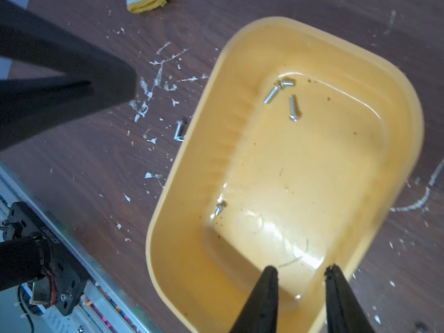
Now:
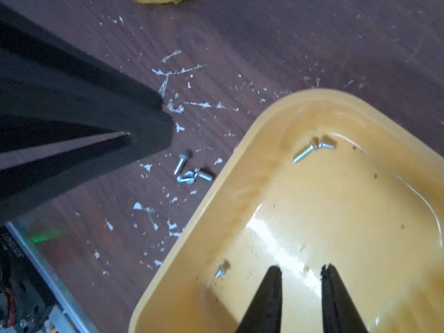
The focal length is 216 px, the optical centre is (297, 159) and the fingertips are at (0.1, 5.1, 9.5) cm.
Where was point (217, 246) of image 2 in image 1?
[211, 186]
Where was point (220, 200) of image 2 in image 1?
[201, 139]
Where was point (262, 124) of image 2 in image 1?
[225, 56]
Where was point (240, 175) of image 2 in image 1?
[216, 112]
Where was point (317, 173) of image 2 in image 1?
[284, 108]
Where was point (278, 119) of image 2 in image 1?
[238, 52]
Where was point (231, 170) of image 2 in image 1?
[204, 105]
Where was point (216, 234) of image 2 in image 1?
[207, 175]
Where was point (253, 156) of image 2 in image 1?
[224, 91]
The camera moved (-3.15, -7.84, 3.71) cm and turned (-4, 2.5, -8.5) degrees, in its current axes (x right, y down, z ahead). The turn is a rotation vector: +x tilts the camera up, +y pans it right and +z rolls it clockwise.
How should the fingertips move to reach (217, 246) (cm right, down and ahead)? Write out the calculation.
Match in image 1: (211, 186)
Lens distortion: small
Without the rotation = (211, 186) rotated by (4, -2.5, 8.5) degrees = (198, 157)
Parallax in y = 157 − 246 = -89 px
Pixels from centre = 157 − 159 = -2 px
Depth = (focal length × move down − pixels from centre × move ahead) / parallax = (216 × (-7.84) − (-2) × 3.71) / (-89) = (-1693.44 − (-7.42)) / (-89) = -1686.02 / (-89) = 18.9 cm
Right of the camera ≈ -7.0 cm
Down from the camera ≈ 7.1 cm
From the fingertips = (right, down, depth) − fingertips = (-7.0, 7.1, 18.9) − (0.1, 5.1, 9.5) = (-7.1, 2.0, 9.4) cm
Would the fingertips close on that exact spot? no
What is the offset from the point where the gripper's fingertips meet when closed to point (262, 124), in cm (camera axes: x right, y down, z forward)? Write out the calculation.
Match in image 1: (225, 56)
Lens distortion: small
Without the rotation = (225, 56) rotated by (4, -2.5, 8.5) degrees = (230, 24)
Parallax in y = 24 − 124 = -100 px
Pixels from centre = 24 − 159 = -135 px
Depth = (focal length × move down − pixels from centre × move ahead) / parallax = (216 × (-7.84) − (-135) × 3.71) / (-100) = (-1693.44 − (-500.85)) / (-100) = -1192.59 / (-100) = 11.9 cm
Right of the camera = (x − centre x) × depth / focal length = (262 − 297) × 11.9 / 216 = -1.9 cm
Down from the camera = (y − centre y) × depth / focal length = (124 − 159) × 11.9 / 216 = -1.9 cm
From the fingertips = (right, down, depth) − fingertips = (-1.9, -1.9, 11.9) − (0.1, 5.1, 9.5) = (-2.0, -7.0, 2.4) cm
Would the fingertips close on that exact spot? no
